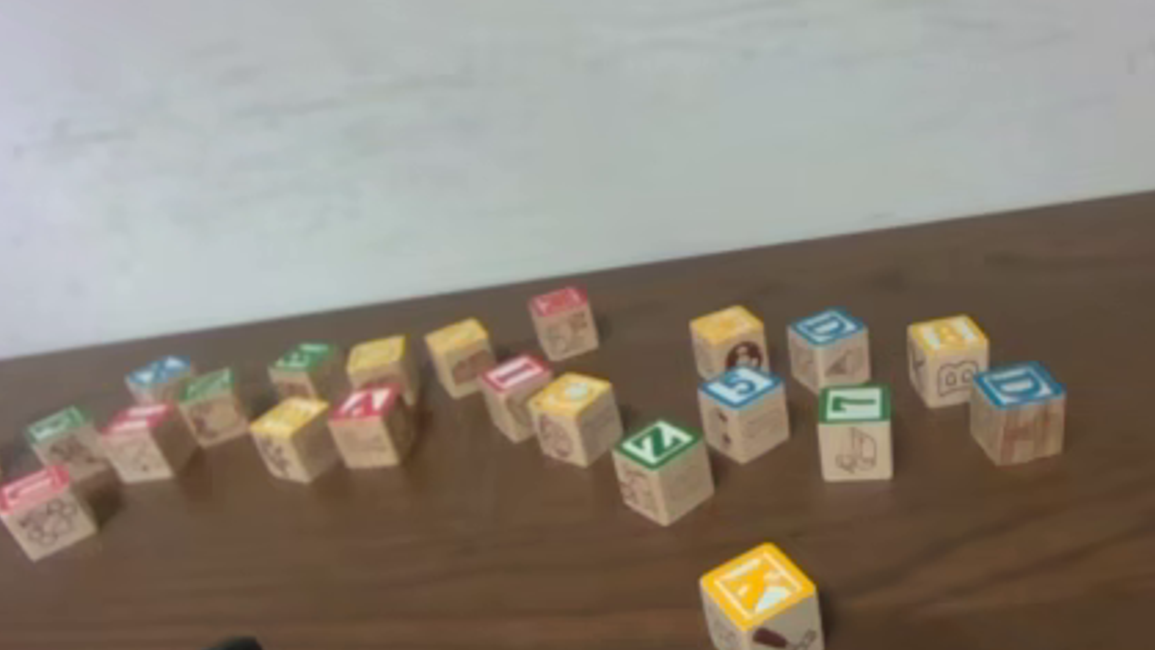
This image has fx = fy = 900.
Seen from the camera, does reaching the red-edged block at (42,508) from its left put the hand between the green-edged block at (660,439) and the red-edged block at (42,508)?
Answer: no
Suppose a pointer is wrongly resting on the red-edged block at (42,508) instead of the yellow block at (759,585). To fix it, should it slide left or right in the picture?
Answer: right
